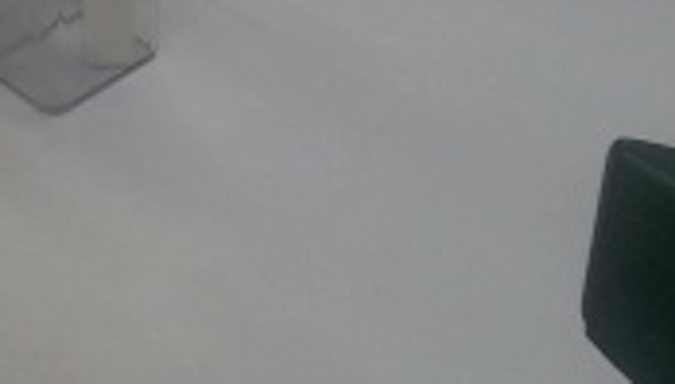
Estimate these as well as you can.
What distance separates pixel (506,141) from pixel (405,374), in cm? ~11.7 cm
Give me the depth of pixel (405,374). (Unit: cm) ~25.5 cm
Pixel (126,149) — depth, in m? ~0.295 m
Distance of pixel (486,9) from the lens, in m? ~0.400 m
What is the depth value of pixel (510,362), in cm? ~26.6 cm
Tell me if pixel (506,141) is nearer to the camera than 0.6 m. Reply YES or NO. YES
